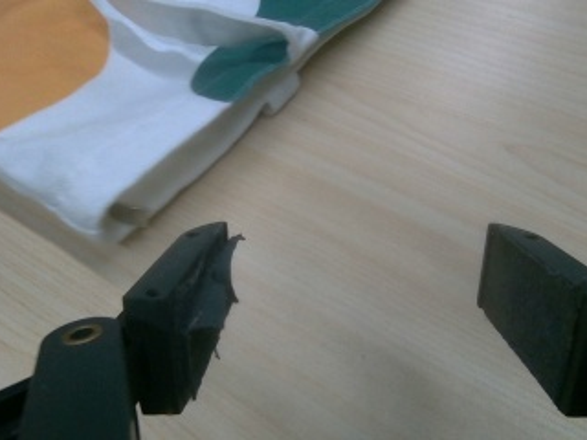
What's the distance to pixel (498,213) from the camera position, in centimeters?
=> Roughly 16.5 cm.
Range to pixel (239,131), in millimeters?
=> That's 203 mm.
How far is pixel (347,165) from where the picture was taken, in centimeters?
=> Estimated at 18.5 cm.
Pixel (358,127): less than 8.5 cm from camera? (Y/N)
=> N.
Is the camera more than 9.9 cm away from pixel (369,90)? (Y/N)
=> Y.
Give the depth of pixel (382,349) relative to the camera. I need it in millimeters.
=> That's 142 mm.
